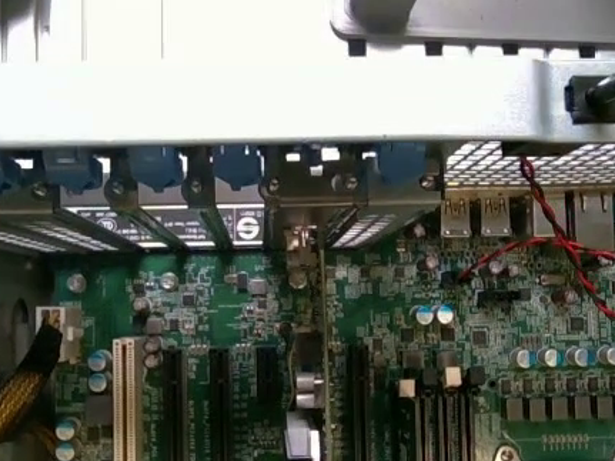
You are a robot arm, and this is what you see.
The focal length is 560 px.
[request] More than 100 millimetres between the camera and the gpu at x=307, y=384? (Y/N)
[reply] Y
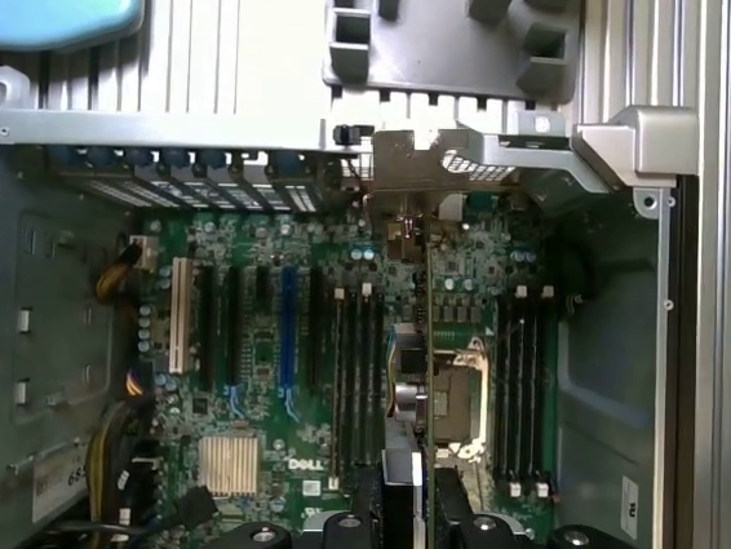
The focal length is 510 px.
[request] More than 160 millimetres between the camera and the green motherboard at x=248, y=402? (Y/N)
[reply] Y
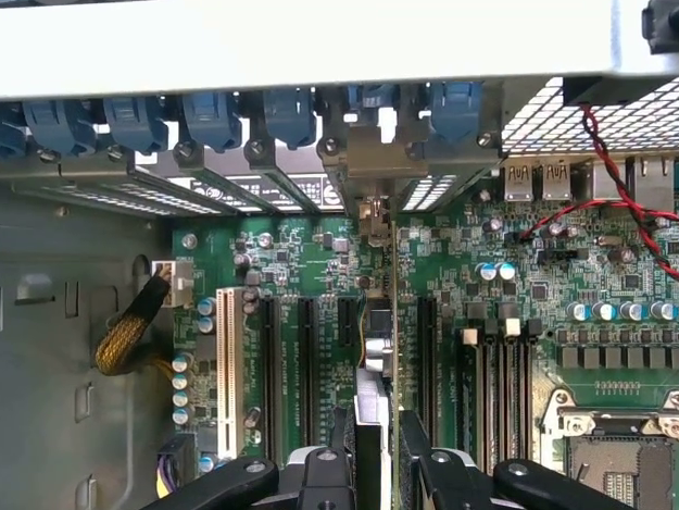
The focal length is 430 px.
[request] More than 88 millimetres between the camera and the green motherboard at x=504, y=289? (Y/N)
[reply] Y
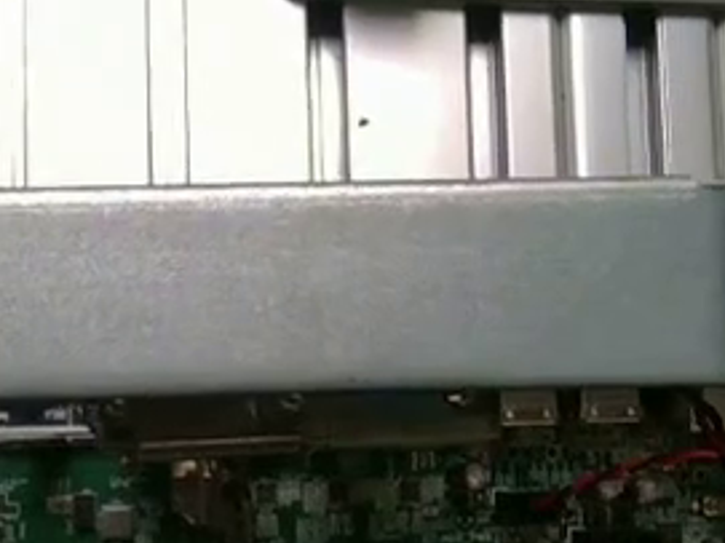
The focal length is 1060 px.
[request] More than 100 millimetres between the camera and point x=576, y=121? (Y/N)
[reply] Y
